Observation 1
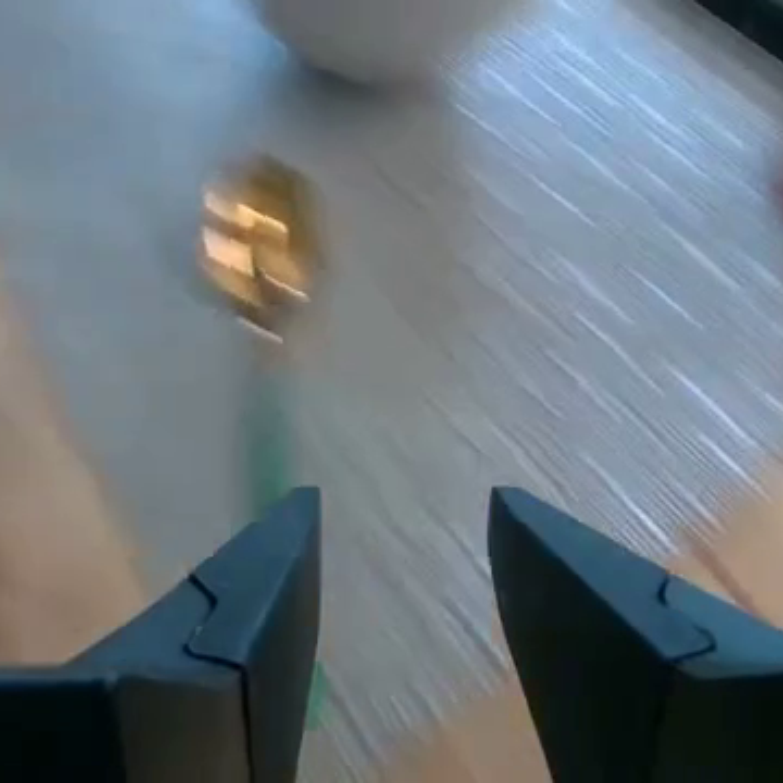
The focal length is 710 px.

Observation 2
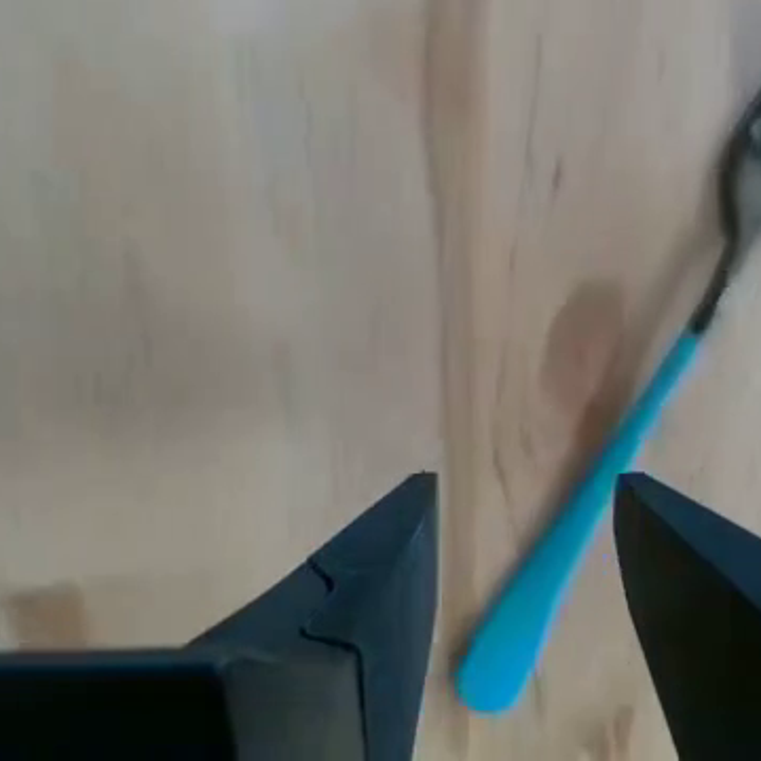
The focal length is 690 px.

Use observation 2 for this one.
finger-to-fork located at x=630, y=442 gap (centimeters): 4
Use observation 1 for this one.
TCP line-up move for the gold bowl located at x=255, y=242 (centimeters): left by 4, up by 2
